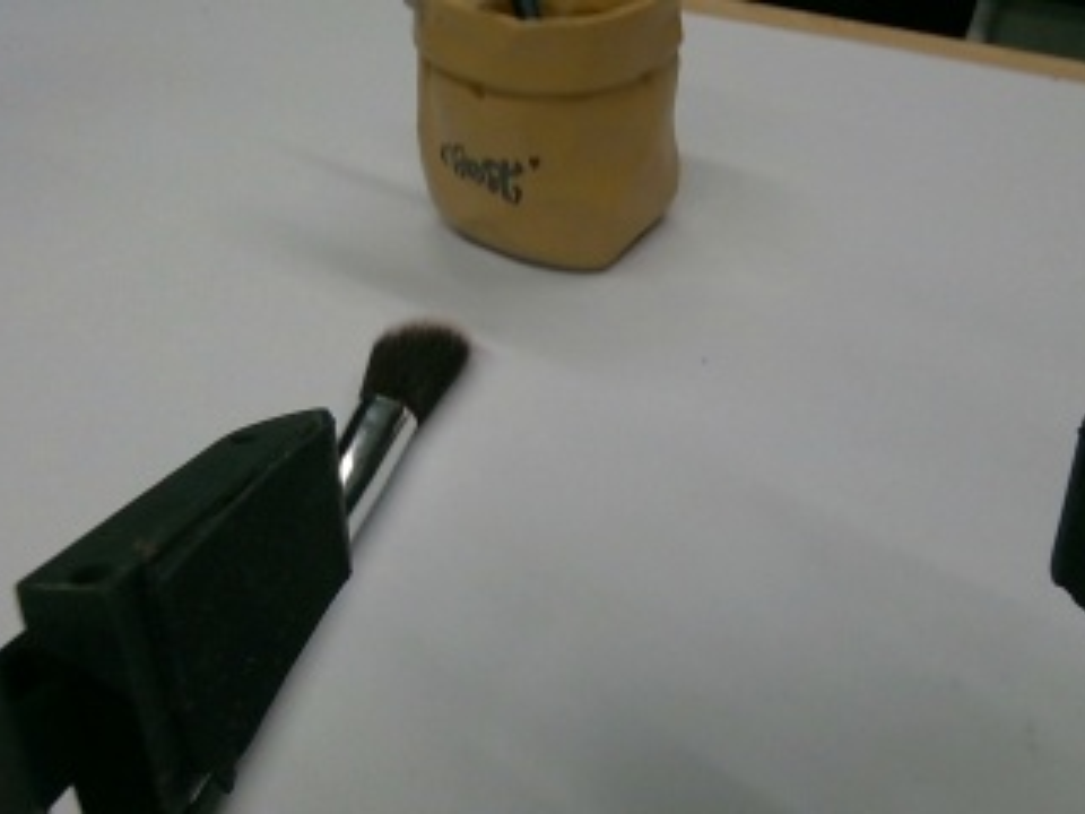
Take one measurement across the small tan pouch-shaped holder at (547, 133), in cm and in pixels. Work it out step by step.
True size: about 7.9 cm
Opposite edges: (418, 135), (673, 135)
Size in the image = 673 - 418 = 255 px
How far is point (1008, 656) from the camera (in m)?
0.14
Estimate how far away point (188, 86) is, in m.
0.35
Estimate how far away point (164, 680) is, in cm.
6.0
